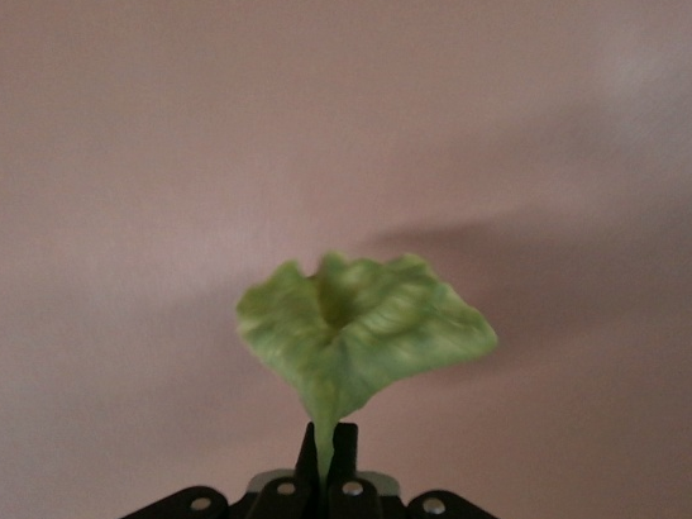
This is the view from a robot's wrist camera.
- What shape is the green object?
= It is a wide fan shape with wavy edges that narrows to a thin base.
- Work out which of the spot at pixel x=144, y=474 and the spot at pixel x=619, y=66 is closer to the camera.
= spot at pixel x=619, y=66
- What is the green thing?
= A crinkled leaf
- In this picture, how far from the camera is the leaf at x=358, y=332? Give it in centimetres. Leave out the unit.
= 16.5
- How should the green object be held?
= Grip it lightly by its narrow base so that it doesn't get crushed or torn.
